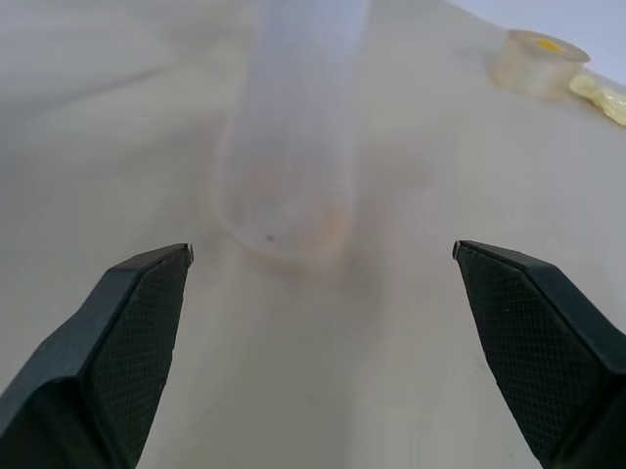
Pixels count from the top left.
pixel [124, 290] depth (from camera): 6.8 centimeters
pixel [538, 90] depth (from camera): 45.3 centimeters
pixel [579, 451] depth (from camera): 6.1 centimeters
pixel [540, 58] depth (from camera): 43.8 centimeters
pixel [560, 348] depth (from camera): 6.3 centimeters
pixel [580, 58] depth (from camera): 44.3 centimeters
